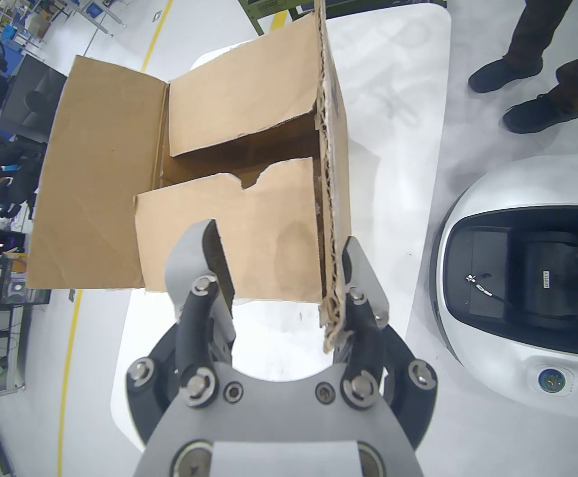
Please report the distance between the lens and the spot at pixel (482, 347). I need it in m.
Its depth is about 0.449 m.

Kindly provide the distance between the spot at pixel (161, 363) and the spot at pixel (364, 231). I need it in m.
That's roughly 0.304 m.

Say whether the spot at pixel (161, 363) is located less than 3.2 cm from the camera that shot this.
No.

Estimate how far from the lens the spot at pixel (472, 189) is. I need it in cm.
54.3 cm from the camera.

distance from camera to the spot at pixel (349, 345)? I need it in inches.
3.1 in, roughly.

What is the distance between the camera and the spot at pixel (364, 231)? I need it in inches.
Roughly 12.7 in.

